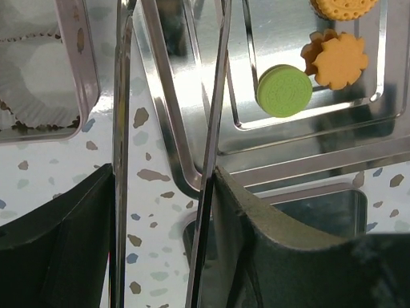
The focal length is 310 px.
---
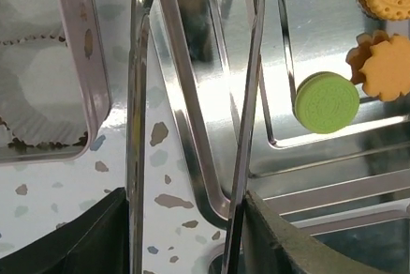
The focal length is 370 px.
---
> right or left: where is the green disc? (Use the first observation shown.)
right
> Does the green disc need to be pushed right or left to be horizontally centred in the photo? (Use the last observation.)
left
